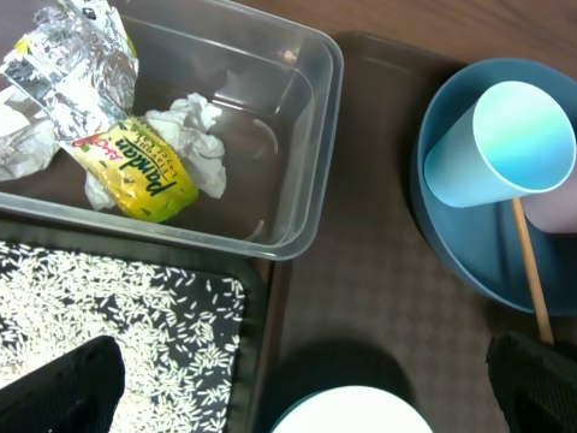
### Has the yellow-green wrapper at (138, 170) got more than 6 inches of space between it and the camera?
yes

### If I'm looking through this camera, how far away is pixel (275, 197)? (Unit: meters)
It's about 0.290 meters away.

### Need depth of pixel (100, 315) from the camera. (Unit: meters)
Approximately 0.252 meters.

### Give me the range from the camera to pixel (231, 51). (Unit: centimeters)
Estimated at 24.2 centimeters.

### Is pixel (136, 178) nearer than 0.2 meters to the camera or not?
no

